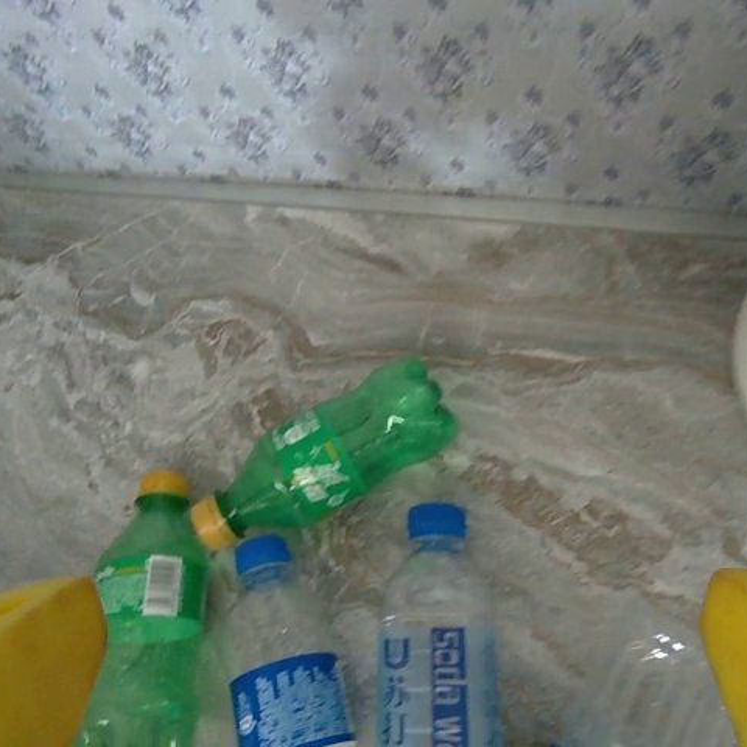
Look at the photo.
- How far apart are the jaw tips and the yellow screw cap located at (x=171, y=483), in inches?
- about 12.3 inches
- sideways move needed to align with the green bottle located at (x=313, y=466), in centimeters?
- left by 4.6 centimeters
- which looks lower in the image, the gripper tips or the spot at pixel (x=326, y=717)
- the spot at pixel (x=326, y=717)
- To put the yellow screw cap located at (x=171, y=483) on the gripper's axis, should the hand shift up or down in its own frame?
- down
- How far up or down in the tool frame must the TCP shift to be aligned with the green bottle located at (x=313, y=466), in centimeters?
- down by 11.3 centimeters
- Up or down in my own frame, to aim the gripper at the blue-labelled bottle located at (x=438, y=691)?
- down
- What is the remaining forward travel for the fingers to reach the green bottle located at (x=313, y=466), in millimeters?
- about 207 millimeters
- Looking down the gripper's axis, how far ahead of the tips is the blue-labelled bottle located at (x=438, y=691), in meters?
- about 0.114 meters
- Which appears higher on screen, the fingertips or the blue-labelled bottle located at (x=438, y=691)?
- the fingertips
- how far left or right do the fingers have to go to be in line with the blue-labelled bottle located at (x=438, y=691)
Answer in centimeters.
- right by 1.8 centimeters
